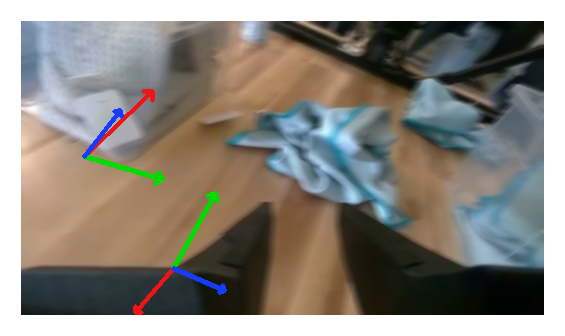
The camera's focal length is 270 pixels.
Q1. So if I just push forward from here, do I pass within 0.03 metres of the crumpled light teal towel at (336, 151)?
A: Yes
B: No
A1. B

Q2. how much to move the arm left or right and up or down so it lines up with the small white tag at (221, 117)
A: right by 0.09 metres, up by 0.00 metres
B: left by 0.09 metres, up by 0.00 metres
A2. B

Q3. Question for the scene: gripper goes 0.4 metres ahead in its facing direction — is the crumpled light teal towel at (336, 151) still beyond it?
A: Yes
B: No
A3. B

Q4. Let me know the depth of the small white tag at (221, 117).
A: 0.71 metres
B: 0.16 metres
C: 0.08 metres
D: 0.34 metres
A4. D

